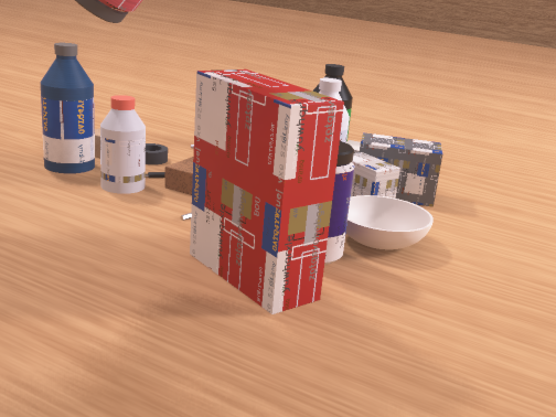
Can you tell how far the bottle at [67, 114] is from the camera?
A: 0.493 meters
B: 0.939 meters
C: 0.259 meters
B
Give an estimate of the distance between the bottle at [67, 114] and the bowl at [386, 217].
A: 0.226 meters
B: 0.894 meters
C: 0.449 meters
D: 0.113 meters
C
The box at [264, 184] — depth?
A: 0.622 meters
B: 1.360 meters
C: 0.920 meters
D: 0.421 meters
A
